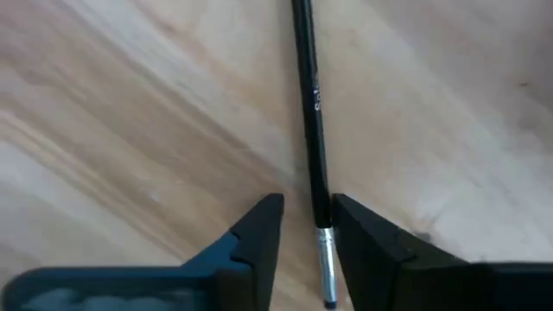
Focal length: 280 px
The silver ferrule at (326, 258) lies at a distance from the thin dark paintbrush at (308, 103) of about 0.064 meters.
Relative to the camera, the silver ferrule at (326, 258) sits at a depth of 0.112 meters.
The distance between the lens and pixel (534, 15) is 0.076 meters.
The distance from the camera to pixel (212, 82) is 0.089 meters.
